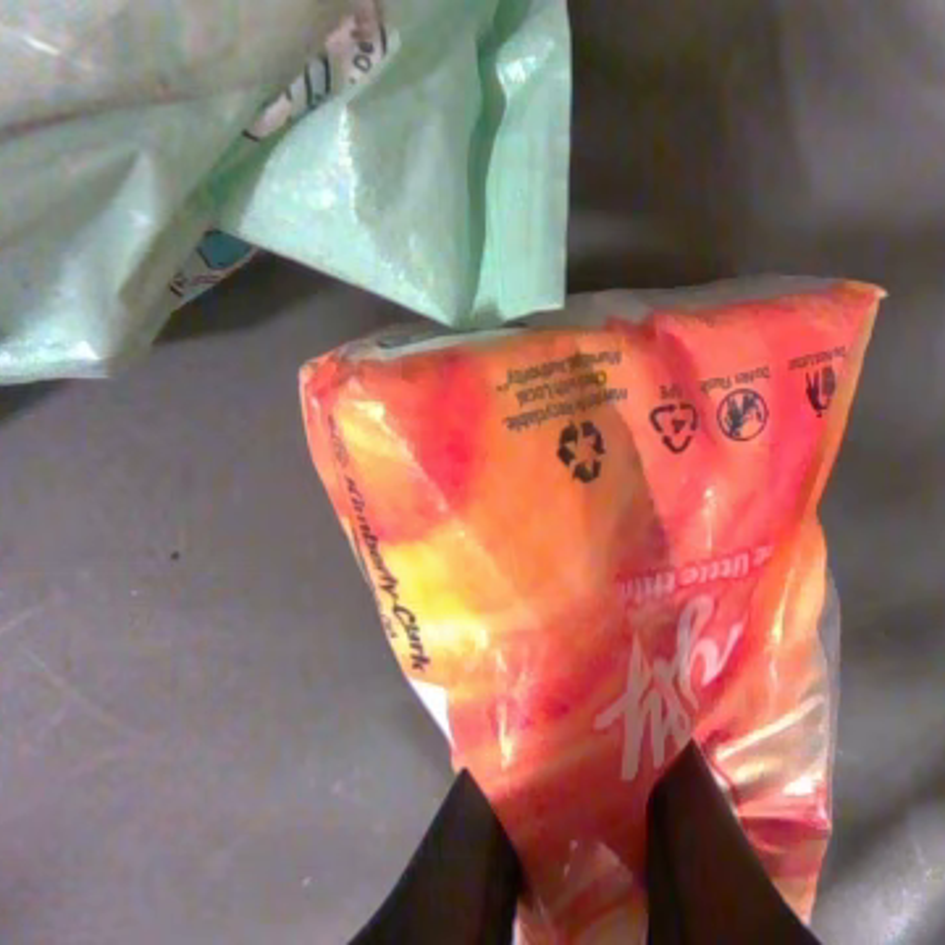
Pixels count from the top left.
1. Which is closest to the gripper fingers — the orange packet at [576, 471] or the teal packet at [22, 179]? Format: JSON
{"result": "orange packet"}
